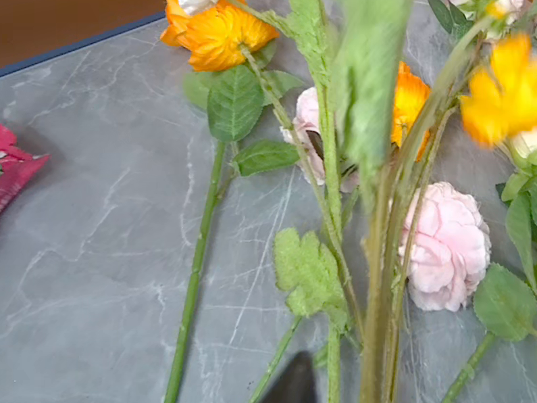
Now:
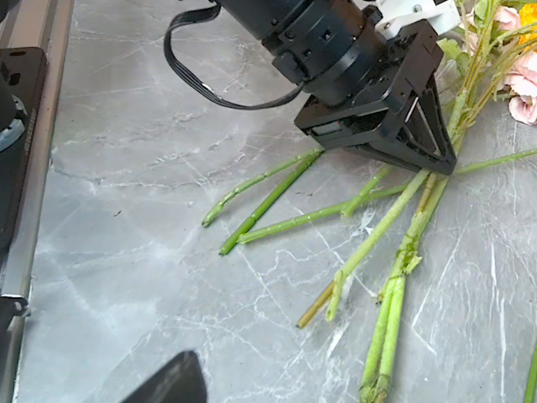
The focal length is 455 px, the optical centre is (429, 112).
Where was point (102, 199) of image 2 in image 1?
out of view
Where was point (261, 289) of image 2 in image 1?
out of view
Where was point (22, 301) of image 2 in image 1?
out of view
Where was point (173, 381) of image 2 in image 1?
on the gripper
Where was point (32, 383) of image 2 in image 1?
out of view
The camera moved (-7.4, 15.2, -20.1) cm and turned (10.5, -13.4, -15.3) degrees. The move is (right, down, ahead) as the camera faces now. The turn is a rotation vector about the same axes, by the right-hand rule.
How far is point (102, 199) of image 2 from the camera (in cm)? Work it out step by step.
Match in image 1: out of view, so can't triangulate
Depth ≈ 30.8 cm
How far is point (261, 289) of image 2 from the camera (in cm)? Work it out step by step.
Match in image 1: out of view, so can't triangulate
Depth ≈ 28.3 cm
